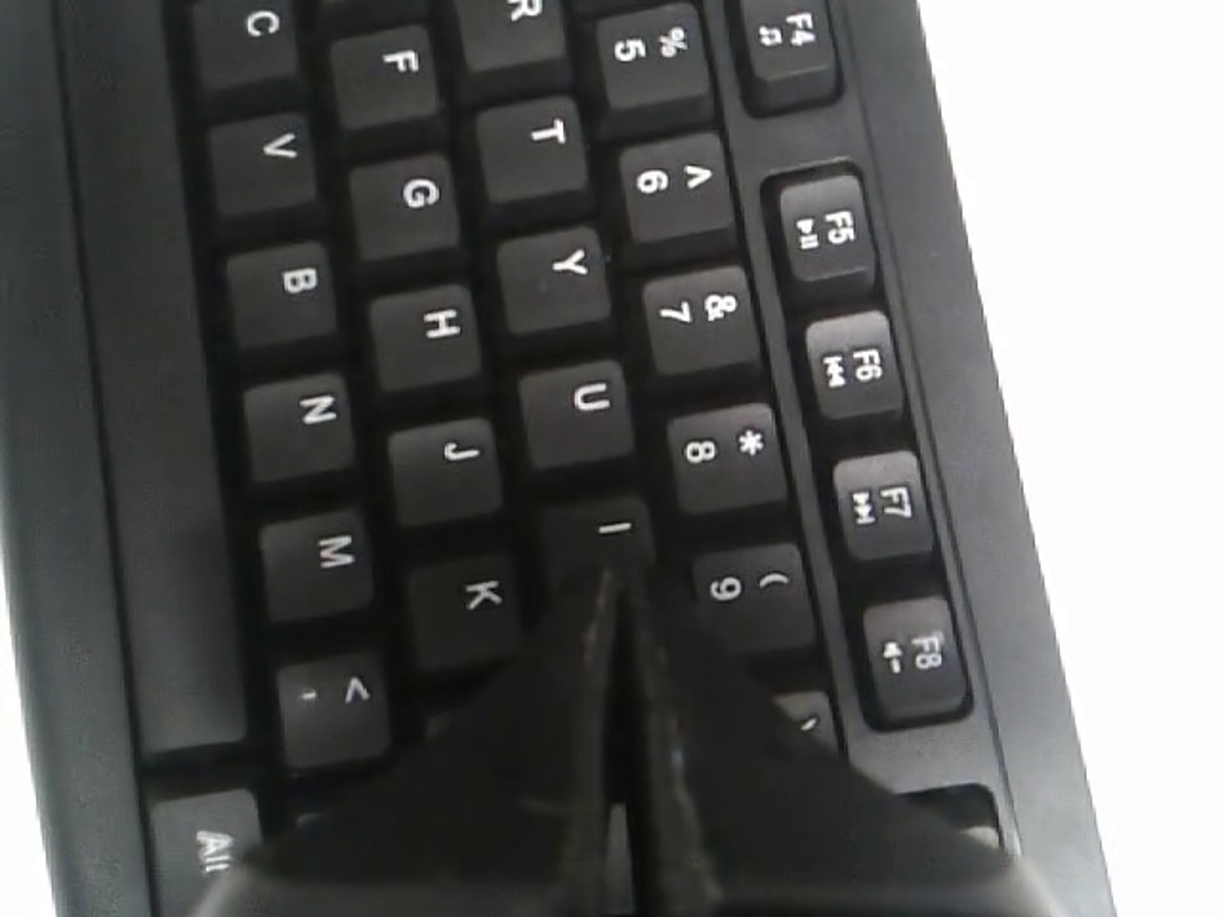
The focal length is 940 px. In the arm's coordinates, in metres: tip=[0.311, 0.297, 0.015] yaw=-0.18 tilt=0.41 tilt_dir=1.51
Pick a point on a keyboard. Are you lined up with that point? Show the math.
Keyboard: pixel (485, 297)
Going straight down, the gripper lands at: (622, 675)
Offset right in the picture ≈ -0.020 m
Offset up in the picture ≈ 0.051 m
Picture right, in the arm's axes = (cos(yaw), sin(yaw)) = (cos(-0.18), sin(-0.18)) = (0.984, -0.179)
Picture up, in the arm's axes = (-sin(yaw), cos(yaw)) = (0.179, 0.984)
Move = offset right * picture right + offset up * picture up = -0.020 * (0.984, -0.179) + 0.051 * (0.179, 0.984) = (-0.011, 0.054) m
Target = tip + move = (0.311, 0.297) + (-0.011, 0.054) = (0.300, 0.351) m
Distance to move = sqrt((-0.011)^2 + 0.054^2) = 0.055 m
Lined up (within 0.02 m)? 0.055 >= 0.02, so no
